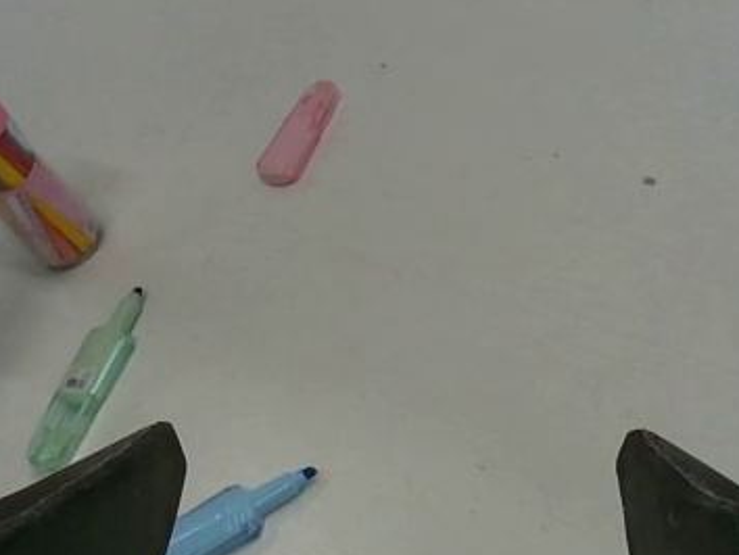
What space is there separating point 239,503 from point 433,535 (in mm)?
89

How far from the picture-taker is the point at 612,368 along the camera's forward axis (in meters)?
0.362

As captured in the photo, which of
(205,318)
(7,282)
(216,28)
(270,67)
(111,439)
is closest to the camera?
(111,439)

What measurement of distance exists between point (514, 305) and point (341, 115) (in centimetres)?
19.8

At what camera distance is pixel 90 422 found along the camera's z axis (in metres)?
0.434

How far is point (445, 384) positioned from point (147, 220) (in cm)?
24.1

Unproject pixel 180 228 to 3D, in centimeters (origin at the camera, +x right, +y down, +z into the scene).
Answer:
(-11.4, -2.9, 51.2)

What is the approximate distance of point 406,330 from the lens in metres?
0.412

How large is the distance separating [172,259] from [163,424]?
1.190 ft

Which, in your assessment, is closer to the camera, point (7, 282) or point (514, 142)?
point (514, 142)

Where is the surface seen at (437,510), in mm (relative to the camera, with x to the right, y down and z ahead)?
(29, 101, 345)

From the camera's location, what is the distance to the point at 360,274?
445 mm

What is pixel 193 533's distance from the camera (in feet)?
1.180

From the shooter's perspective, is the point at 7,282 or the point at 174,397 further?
the point at 7,282

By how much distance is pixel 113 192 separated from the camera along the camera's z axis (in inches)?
21.83

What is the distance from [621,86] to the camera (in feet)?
1.566

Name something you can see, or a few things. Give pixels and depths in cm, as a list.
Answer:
- blue pen [228,518]: 36.0 cm
- eraser [299,132]: 51.9 cm

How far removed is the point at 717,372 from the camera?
346mm
